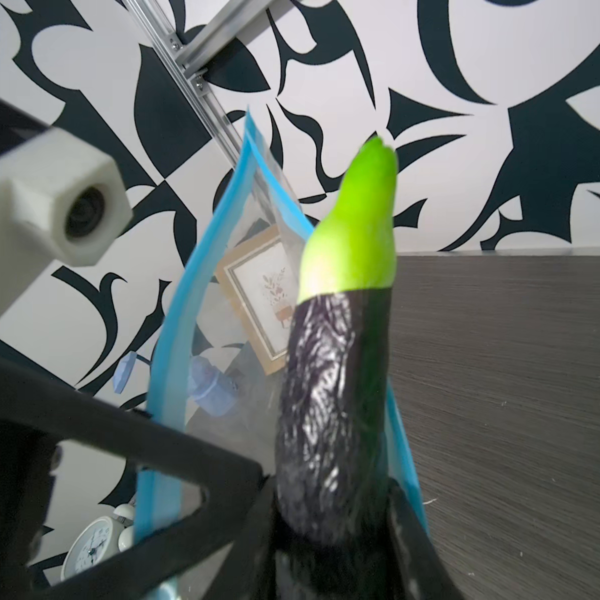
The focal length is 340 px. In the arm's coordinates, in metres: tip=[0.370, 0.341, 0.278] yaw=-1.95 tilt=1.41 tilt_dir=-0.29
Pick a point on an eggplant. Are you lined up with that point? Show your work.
Eggplant: at (331, 451)
Spot straight below the gripper: (337, 494)
Error right in the image ≈ 0.015 m
Error up in the image ≈ -0.009 m, ignoring height (the point only appears above the landing spot because of the viewpoint)
Image right, in the arm's axes = (cos(yaw), sin(yaw)) = (cos(-1.95), sin(-1.95)) = (-0.370, -0.929)
Image up, in the arm's axes = (-sin(yaw), cos(yaw)) = (0.929, -0.370)
Move = error right × image right + error up × image up = 0.015 × (-0.370, -0.929) + (-0.009) × (0.929, -0.370) = (-0.014, -0.011) m
Goal = tip + move = (0.370, 0.341) + (-0.014, -0.011) = (0.356, 0.330) m
Distance to move = √((-0.014)² + (-0.011)²) = 0.018 m
Lined up (within 0.02 m)? 0.018 < 0.02, so yes
